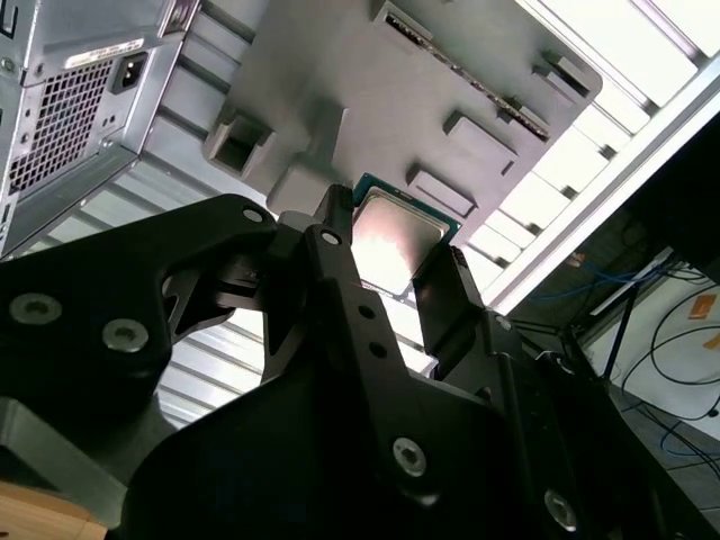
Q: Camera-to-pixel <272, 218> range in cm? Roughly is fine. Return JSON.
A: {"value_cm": 11}
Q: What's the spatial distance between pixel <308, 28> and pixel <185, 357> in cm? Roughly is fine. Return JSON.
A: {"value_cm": 33}
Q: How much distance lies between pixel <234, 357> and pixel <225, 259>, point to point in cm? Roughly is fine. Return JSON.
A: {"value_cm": 38}
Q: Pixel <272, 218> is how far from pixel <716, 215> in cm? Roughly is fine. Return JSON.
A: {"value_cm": 119}
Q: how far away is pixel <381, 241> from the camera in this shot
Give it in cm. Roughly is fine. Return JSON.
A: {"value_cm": 15}
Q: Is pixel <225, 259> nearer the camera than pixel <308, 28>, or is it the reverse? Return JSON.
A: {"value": "pixel <225, 259>"}
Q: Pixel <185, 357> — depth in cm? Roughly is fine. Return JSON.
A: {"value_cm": 46}
